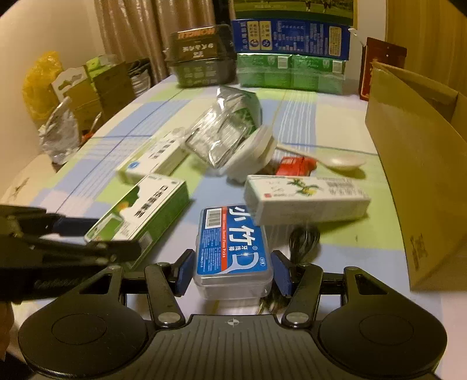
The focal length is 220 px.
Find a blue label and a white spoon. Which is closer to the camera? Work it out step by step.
Blue label: at (231, 242), depth ≈ 13.8 cm
White spoon: at (346, 162), depth ≈ 25.0 cm
Depths: 13.8 < 25.0
Answer: blue label
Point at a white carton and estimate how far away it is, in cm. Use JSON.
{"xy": [274, 199], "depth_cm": 15.2}
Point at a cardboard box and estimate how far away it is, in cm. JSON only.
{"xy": [286, 36], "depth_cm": 37.3}
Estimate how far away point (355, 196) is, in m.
0.18
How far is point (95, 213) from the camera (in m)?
0.25
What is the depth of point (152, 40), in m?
1.16
